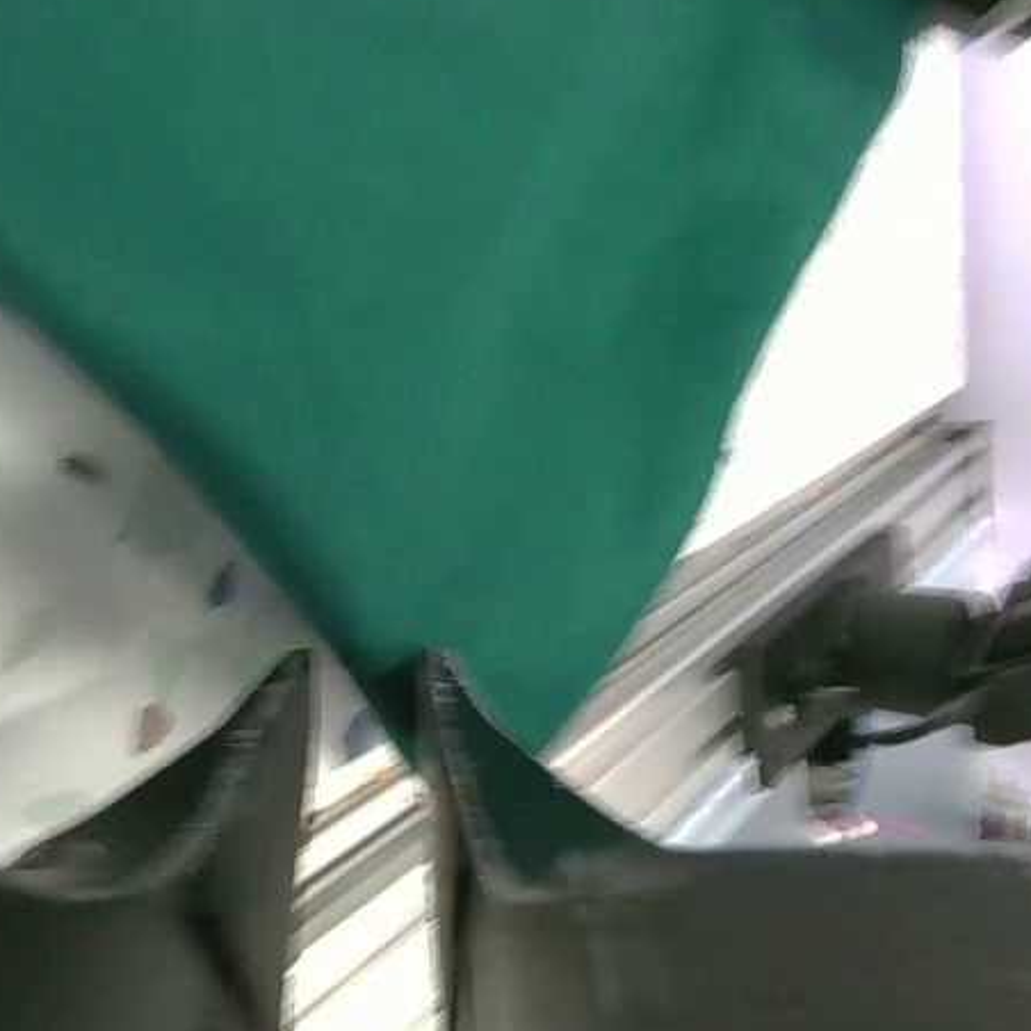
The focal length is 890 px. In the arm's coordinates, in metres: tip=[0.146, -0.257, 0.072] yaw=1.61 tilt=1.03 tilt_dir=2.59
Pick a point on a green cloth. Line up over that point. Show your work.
Green cloth: at (427, 247)
Going straight down, the gripper lands at: (342, 658)
Offset right in the picture ≈ 0.024 m
Offset up in the picture ≈ 0.075 m
Picture right, in the arm's axes = (cos(yaw), sin(yaw)) = (cos(1.61), sin(1.61)) = (-0.039, 0.999)
Picture up, in the arm's axes = (-sin(yaw), cos(yaw)) = (-0.999, -0.039)
Move = offset right * picture right + offset up * picture up = 0.024 * (-0.039, 0.999) + 0.075 * (-0.999, -0.039) = (-0.076, 0.021) m
Goal = tip + move = (0.146, -0.257) + (-0.076, 0.021) = (0.070, -0.236) m
Length of the move = sqrt((-0.076)^2 + 0.021^2) = 0.079 m
Lined up before moving (within 0.02 m)? 0.079 >= 0.02, so no
